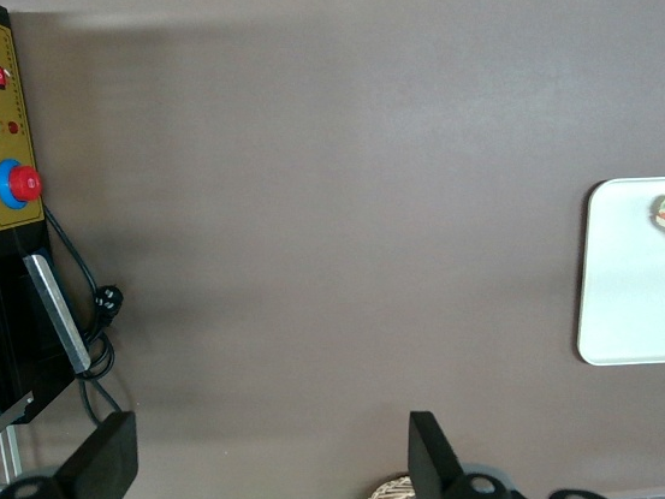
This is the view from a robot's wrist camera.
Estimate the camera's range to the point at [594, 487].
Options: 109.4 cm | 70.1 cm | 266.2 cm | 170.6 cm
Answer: 70.1 cm
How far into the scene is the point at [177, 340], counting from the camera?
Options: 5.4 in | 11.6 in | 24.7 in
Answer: 24.7 in
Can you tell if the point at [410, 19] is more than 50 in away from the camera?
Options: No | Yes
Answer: No
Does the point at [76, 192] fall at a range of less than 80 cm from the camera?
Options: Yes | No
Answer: Yes
